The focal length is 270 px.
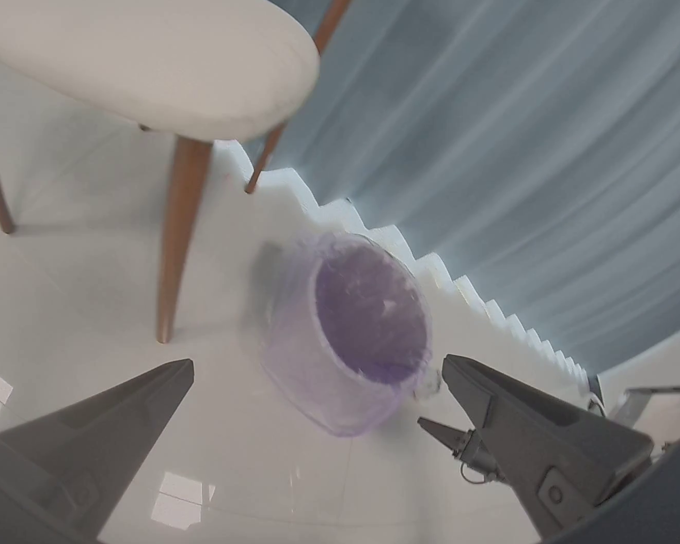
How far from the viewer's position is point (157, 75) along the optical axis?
8.9 cm

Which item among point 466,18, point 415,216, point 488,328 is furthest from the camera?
point 488,328

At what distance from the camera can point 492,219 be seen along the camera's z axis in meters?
0.825

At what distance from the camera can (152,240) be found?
454 mm

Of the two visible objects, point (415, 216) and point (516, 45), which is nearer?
point (516, 45)

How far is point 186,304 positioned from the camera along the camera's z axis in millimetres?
453

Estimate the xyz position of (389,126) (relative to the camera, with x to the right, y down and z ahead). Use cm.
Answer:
(11.5, -31.7, 53.4)

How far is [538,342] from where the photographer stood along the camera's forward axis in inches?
49.90

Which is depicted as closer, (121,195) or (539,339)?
(121,195)

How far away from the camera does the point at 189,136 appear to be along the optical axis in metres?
0.109

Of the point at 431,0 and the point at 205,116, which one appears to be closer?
the point at 205,116

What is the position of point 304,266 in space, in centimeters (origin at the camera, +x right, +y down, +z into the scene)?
(-5.0, -0.7, 37.5)

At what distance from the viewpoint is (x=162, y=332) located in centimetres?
36.6

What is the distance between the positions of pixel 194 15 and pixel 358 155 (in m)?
0.507

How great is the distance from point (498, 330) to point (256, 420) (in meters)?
1.052

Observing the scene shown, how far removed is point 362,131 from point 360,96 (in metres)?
0.088

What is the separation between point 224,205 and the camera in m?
0.595

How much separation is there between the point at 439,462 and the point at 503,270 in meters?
0.693

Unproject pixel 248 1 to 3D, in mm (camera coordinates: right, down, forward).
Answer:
(-99, -305, 196)

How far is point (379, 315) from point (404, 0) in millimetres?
648

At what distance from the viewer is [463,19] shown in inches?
13.22

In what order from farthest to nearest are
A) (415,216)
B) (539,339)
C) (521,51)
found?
(539,339) → (415,216) → (521,51)

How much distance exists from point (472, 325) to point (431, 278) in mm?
251
